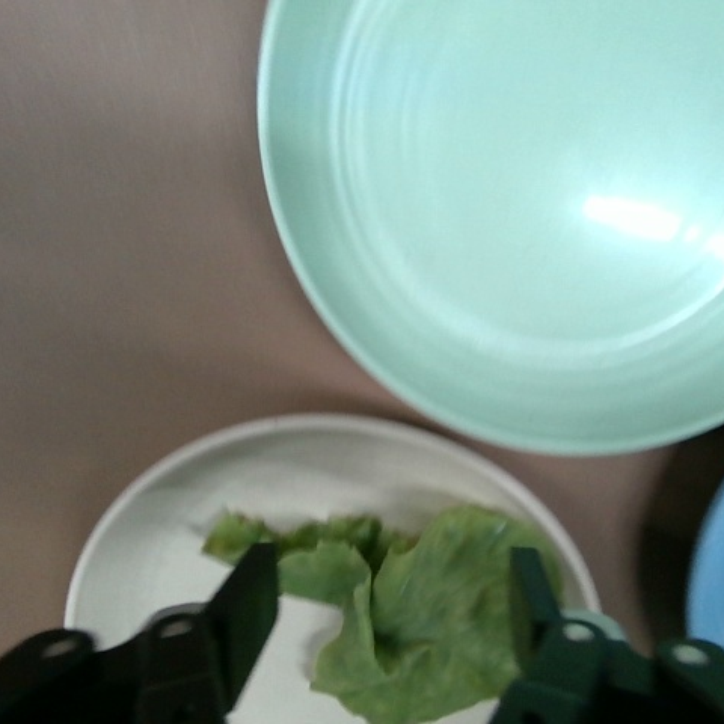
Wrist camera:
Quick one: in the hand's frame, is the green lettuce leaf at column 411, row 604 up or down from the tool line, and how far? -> down: 0.031 metres
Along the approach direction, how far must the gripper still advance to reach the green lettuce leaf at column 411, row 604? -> 0.052 metres
